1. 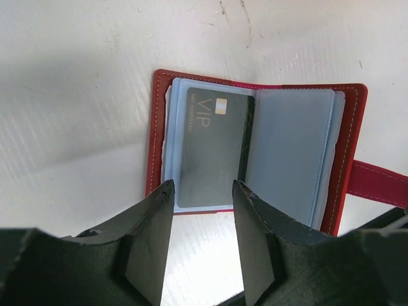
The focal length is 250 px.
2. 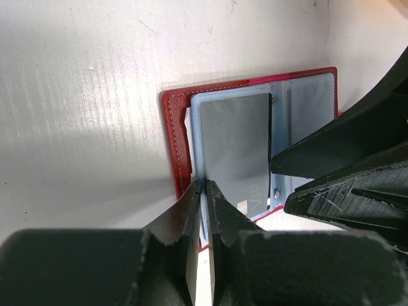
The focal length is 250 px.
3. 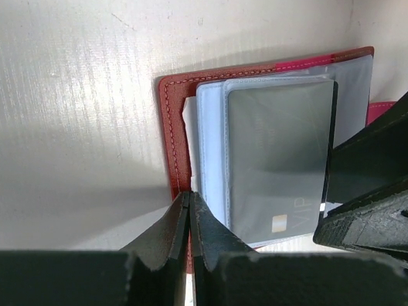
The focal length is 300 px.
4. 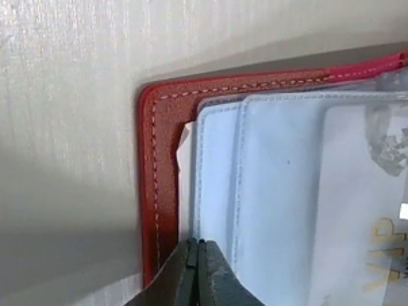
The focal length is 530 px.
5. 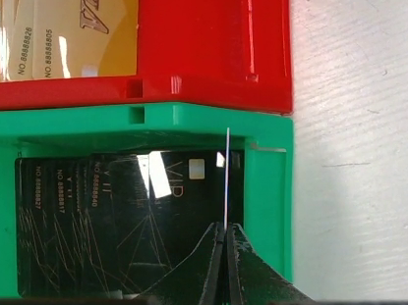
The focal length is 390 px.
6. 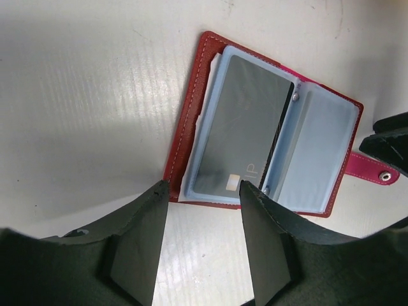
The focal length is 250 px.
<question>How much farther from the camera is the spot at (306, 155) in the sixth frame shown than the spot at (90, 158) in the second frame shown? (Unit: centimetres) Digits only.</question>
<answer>7.3</answer>
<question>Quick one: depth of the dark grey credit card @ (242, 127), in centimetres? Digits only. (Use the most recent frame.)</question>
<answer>16.5</answer>
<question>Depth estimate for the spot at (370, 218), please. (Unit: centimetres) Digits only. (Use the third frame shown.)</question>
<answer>12.7</answer>
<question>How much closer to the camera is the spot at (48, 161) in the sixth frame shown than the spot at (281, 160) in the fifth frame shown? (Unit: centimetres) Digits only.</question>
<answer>4.8</answer>
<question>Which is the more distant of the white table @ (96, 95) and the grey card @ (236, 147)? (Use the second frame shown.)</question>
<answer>grey card</answer>
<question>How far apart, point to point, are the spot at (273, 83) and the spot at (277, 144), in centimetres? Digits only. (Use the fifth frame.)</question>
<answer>2.7</answer>
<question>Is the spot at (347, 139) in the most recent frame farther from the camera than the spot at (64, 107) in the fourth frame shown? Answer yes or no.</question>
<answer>yes</answer>
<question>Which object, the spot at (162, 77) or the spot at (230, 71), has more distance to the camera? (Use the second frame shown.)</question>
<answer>spot at (230, 71)</answer>
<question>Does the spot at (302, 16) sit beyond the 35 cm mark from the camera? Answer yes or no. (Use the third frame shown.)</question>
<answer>no</answer>
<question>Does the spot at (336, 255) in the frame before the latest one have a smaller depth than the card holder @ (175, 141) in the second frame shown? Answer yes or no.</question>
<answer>no</answer>
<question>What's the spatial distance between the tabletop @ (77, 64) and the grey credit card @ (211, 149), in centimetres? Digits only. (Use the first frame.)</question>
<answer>10.1</answer>
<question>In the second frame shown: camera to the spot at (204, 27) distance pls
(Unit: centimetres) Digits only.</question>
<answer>13.8</answer>
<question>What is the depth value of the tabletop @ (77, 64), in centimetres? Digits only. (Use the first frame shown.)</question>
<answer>15.1</answer>
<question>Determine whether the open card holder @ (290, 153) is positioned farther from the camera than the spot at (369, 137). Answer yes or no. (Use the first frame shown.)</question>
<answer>no</answer>
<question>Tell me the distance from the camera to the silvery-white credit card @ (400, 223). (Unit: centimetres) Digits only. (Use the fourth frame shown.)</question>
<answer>16.4</answer>
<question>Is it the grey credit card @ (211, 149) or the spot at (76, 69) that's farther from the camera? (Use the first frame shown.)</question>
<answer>grey credit card @ (211, 149)</answer>
